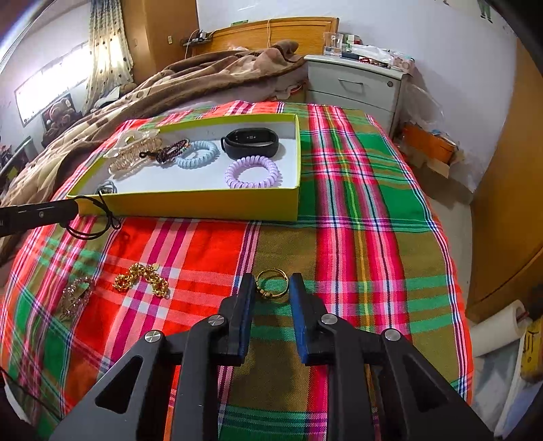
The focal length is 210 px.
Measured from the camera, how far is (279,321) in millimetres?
117

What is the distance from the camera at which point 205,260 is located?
145 millimetres

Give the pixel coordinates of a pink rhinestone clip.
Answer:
(76, 297)

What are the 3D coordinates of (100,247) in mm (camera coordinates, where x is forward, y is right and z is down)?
(155, -167, 19)

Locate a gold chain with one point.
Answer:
[135,271]

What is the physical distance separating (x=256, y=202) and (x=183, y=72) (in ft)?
4.451

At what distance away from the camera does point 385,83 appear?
0.540 metres

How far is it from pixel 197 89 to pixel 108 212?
22.28 inches

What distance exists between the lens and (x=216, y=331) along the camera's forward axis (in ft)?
0.234

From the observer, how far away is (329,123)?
0.279 m

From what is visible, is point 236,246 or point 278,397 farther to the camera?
point 236,246

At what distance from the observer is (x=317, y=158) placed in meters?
0.221

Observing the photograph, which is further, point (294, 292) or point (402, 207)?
point (402, 207)

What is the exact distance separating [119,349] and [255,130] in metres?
0.260

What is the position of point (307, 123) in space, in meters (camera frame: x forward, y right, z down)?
(0.280, 0.055, -0.154)

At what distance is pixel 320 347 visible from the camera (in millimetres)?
68

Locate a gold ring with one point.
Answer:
[272,283]

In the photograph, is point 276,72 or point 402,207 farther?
point 276,72

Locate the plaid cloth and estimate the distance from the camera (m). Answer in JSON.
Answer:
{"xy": [356, 210], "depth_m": 0.168}

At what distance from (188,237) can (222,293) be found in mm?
57

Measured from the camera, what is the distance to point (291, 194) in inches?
5.55
